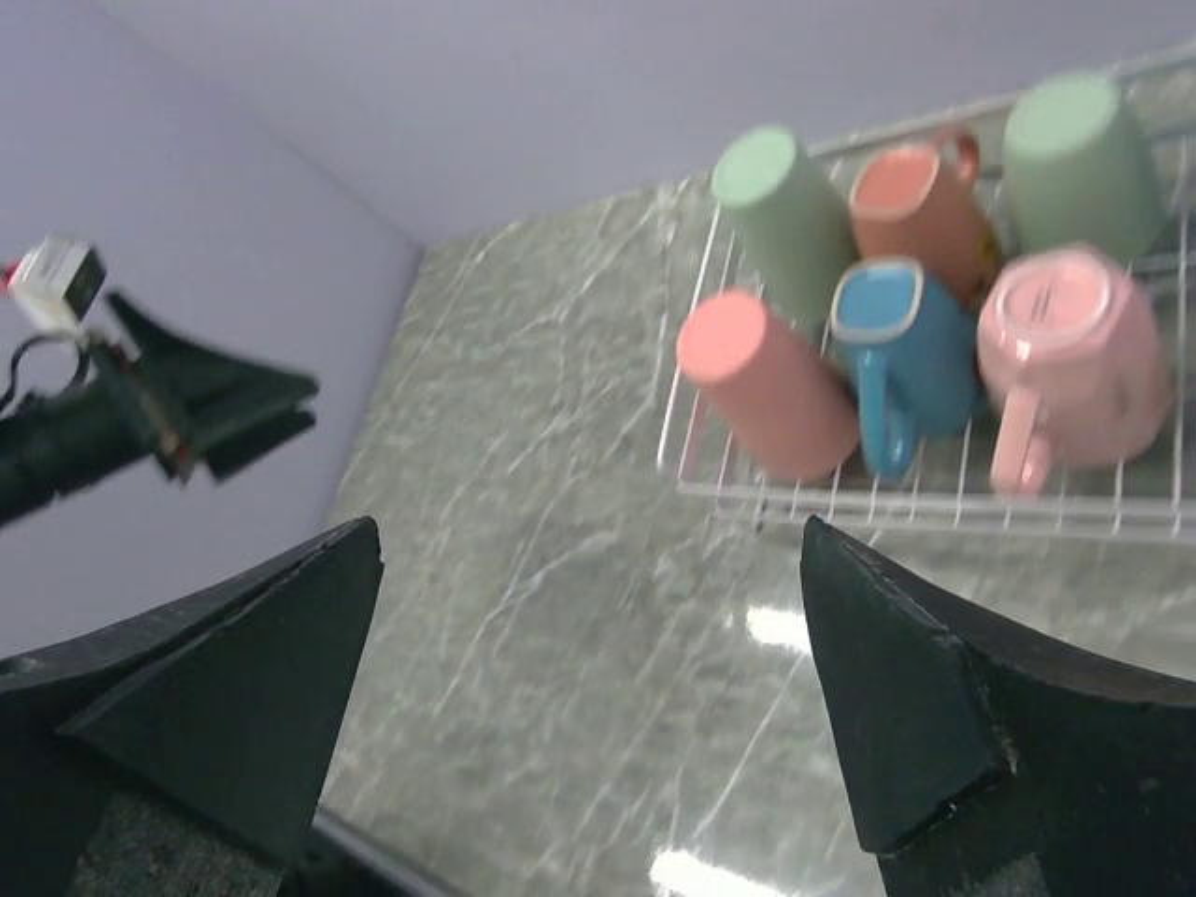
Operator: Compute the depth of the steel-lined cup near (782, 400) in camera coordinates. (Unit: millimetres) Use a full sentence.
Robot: The steel-lined cup near (782, 400) has a depth from the camera of 437mm.
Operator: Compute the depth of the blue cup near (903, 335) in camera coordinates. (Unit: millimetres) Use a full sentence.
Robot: The blue cup near (903, 335) has a depth from the camera of 391mm.
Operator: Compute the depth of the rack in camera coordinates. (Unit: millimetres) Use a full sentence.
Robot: The rack has a depth from the camera of 425mm.
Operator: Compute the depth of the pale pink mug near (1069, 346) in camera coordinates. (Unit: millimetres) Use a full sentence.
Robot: The pale pink mug near (1069, 346) has a depth from the camera of 327mm.
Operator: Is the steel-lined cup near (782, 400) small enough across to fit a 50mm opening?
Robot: No.
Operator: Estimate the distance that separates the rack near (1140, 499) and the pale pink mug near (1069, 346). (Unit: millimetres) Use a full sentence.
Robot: The Euclidean distance from the rack near (1140, 499) to the pale pink mug near (1069, 346) measures 161mm.
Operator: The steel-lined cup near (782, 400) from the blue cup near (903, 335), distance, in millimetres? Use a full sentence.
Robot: The distance from the steel-lined cup near (782, 400) to the blue cup near (903, 335) is 78mm.
